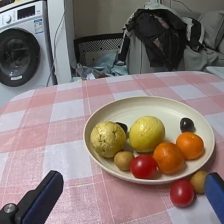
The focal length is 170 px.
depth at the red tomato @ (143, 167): 7.4 inches
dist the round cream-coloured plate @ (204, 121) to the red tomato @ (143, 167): 5.7 inches
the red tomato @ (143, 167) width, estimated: 1.3 inches
